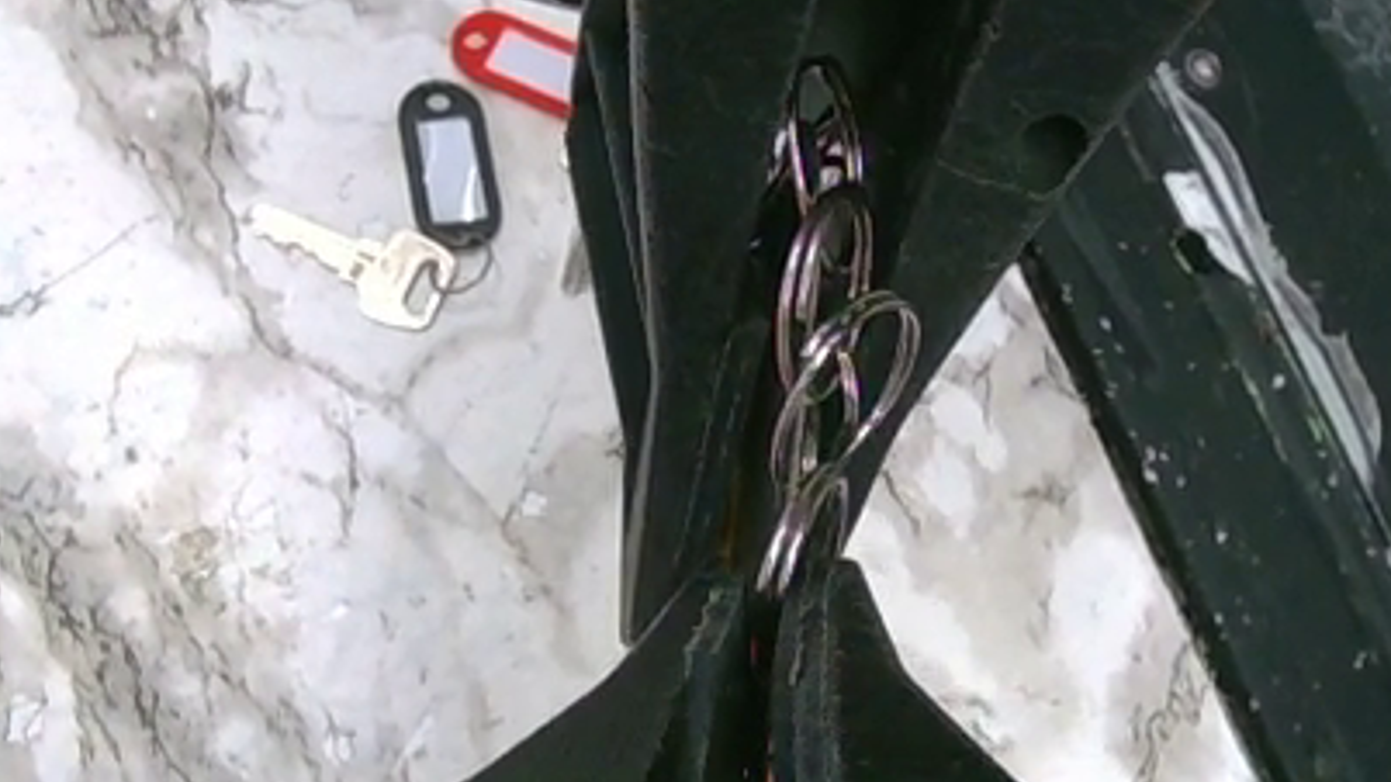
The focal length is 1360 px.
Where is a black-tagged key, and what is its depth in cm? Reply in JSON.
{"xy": [448, 129], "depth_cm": 35.9}
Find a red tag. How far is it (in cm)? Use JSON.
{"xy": [499, 53], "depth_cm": 36.7}
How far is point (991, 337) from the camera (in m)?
0.381
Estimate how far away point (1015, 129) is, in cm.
13.9
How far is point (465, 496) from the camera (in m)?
0.338
